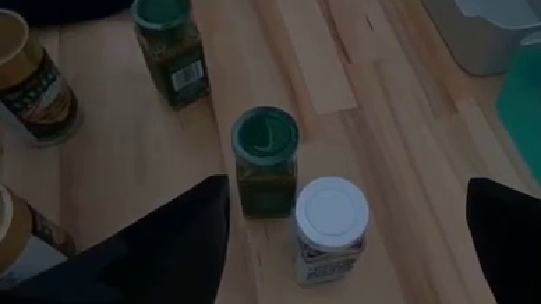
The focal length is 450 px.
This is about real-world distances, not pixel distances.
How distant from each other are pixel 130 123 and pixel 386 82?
9.86 inches

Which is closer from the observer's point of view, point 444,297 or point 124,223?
point 444,297

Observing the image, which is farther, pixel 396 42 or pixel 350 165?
pixel 396 42

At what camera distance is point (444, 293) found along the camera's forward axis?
1.168 ft

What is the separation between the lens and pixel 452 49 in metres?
0.461

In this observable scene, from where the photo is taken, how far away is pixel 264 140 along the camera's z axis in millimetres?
299

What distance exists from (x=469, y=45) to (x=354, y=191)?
244 mm

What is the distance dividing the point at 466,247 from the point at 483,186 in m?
0.306

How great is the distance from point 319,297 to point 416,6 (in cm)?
34.0

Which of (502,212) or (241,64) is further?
(241,64)

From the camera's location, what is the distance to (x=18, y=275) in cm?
29.5

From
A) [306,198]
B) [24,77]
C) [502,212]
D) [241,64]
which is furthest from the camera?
[241,64]

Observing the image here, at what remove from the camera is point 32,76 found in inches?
13.78

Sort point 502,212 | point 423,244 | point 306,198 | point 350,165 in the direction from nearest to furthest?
1. point 502,212
2. point 306,198
3. point 423,244
4. point 350,165

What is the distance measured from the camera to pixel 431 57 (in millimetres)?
465

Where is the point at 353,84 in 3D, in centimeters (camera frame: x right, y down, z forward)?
(8.4, -6.8, 44.9)

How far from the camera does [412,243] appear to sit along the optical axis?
374mm

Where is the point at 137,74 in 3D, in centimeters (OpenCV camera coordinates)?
(-13.0, -7.7, 45.5)

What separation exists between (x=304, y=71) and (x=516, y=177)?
22.5cm

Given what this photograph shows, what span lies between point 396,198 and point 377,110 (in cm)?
9.1

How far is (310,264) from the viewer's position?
0.308m

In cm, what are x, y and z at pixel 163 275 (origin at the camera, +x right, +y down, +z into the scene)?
(-1.6, 1.9, 7.4)

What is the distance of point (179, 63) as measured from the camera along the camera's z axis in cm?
38.3
